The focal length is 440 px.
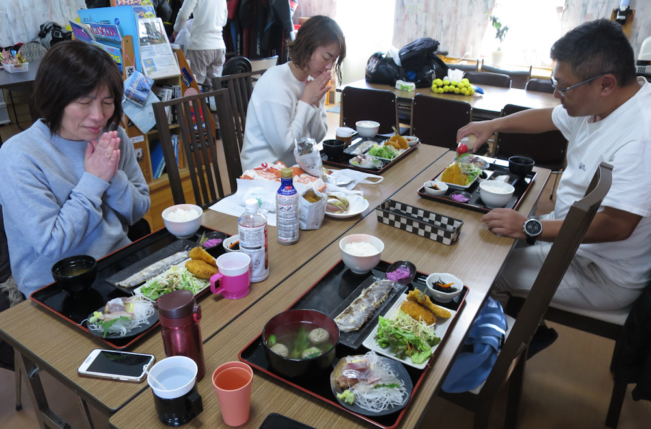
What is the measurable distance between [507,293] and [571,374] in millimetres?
593

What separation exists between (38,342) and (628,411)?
2054mm

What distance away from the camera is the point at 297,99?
2.04 m

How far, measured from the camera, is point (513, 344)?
1.10m

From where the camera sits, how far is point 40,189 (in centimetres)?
123

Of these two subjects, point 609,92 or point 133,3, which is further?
point 133,3

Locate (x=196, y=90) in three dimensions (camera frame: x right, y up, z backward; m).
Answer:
(-0.93, 0.90, -3.18)

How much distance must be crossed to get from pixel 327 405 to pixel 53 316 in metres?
0.68

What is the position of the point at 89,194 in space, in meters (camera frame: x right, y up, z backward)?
(-0.69, 0.06, -1.29)

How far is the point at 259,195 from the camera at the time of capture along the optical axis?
1.56 m

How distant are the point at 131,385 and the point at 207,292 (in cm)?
31

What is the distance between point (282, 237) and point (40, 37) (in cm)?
473

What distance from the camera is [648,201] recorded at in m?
1.33

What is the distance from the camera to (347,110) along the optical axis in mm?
3309

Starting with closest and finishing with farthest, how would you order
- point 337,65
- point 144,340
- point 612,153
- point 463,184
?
point 144,340
point 612,153
point 463,184
point 337,65

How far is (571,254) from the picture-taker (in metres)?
0.94

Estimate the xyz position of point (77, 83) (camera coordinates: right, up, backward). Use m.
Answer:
(-0.70, 0.37, -1.24)

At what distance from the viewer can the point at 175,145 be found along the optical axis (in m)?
3.05

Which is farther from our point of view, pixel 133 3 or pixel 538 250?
pixel 133 3

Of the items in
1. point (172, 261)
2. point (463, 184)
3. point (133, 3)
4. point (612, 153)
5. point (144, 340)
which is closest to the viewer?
point (144, 340)

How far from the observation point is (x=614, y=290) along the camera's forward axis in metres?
1.51

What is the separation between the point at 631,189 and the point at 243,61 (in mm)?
3310
